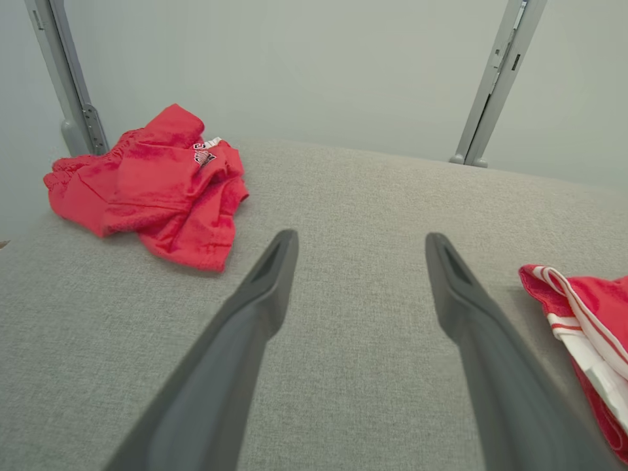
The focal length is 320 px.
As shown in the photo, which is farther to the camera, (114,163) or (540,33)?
(540,33)

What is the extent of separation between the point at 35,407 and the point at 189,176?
0.664ft

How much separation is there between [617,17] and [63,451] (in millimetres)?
1045

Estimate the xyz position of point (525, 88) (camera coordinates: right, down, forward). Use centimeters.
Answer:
(50.2, -35.0, 68.5)

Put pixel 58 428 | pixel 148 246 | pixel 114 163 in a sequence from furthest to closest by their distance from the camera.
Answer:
pixel 114 163 > pixel 148 246 > pixel 58 428

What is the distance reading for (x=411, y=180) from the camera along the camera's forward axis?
416 mm

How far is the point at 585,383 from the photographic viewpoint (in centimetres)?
20.6

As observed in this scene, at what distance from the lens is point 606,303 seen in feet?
0.755

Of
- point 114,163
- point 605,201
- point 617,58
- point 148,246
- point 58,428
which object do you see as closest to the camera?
point 58,428

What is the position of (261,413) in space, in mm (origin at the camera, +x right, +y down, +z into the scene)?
(-32, 110, 204)

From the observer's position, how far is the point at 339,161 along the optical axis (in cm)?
44.9

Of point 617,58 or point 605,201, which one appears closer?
point 605,201

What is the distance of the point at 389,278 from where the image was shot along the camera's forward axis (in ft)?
0.909

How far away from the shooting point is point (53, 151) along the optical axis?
0.725 metres

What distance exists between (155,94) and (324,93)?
42.2 cm

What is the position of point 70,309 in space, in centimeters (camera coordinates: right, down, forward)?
(-17.8, 5.5, 25.2)

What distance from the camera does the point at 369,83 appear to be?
2.413 feet

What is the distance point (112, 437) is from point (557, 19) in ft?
3.100

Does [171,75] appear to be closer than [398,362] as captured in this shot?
No

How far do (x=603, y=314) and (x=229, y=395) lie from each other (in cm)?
29.3

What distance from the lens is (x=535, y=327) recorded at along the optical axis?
244mm

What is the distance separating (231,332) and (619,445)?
0.858ft

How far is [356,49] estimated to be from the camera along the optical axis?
0.693m
